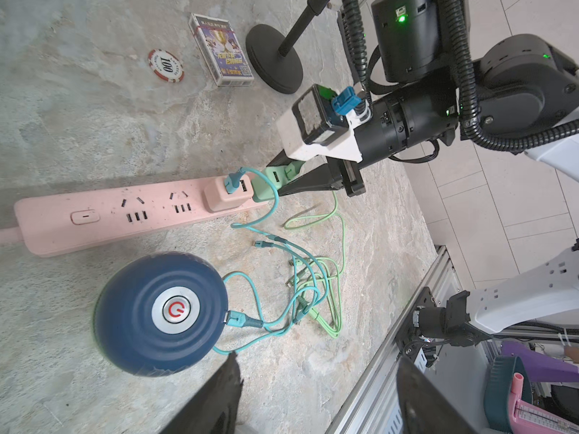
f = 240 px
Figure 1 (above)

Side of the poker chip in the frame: left.
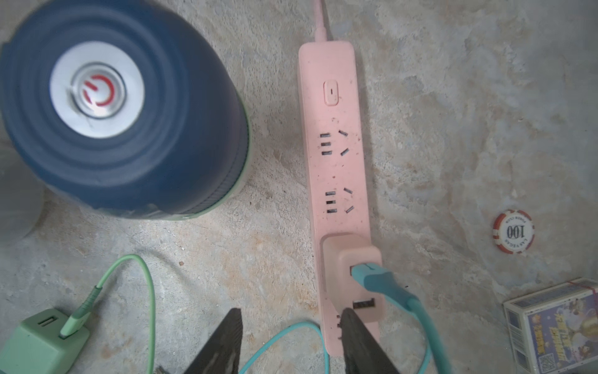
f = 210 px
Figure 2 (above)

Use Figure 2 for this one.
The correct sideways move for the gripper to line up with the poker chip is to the right.
